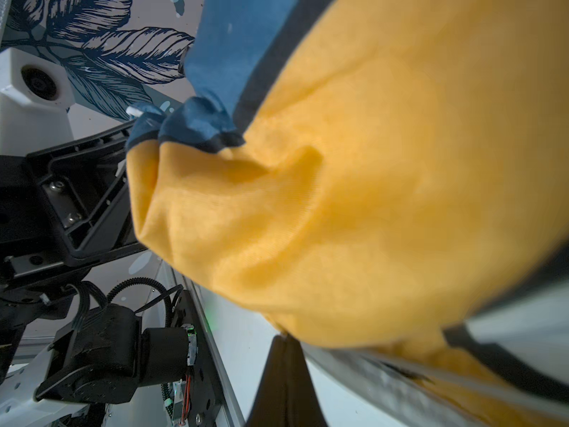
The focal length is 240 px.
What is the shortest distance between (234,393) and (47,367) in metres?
0.183

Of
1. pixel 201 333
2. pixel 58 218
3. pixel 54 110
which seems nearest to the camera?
pixel 58 218

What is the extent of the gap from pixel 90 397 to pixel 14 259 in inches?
7.46

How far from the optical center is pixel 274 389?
0.219 ft

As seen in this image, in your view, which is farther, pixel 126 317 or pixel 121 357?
pixel 126 317

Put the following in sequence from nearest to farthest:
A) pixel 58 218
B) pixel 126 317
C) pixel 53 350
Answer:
pixel 58 218
pixel 53 350
pixel 126 317

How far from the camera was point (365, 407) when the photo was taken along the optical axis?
0.151 metres

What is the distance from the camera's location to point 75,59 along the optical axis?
419 mm

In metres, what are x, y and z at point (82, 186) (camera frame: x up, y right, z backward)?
(0.014, -0.117, -0.138)

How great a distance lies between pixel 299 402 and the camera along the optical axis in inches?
2.47

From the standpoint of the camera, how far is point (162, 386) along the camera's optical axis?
337 mm

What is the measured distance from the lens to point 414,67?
0.153ft

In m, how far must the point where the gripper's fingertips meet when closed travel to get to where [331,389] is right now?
0.106

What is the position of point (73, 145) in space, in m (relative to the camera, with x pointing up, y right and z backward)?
(0.035, -0.116, -0.131)

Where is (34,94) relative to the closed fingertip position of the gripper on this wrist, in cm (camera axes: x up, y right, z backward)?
(12.2, -16.4, -5.9)

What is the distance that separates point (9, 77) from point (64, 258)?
0.363 feet

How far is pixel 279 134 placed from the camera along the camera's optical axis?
0.064 m

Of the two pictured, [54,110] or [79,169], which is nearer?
[79,169]

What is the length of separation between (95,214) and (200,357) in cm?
25.0

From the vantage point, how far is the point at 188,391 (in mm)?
292

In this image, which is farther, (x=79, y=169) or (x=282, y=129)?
(x=79, y=169)

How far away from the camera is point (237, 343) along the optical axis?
275 millimetres

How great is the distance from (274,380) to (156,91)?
22.38 inches

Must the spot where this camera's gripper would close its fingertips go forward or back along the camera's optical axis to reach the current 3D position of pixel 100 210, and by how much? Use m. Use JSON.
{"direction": "forward", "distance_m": 0.038}

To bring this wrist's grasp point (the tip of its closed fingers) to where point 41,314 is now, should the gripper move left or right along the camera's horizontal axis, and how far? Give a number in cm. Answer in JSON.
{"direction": "left", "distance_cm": 14.7}

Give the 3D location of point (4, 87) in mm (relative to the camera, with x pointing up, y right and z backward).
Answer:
(70, -168, -143)

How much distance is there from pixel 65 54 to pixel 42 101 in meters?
0.384
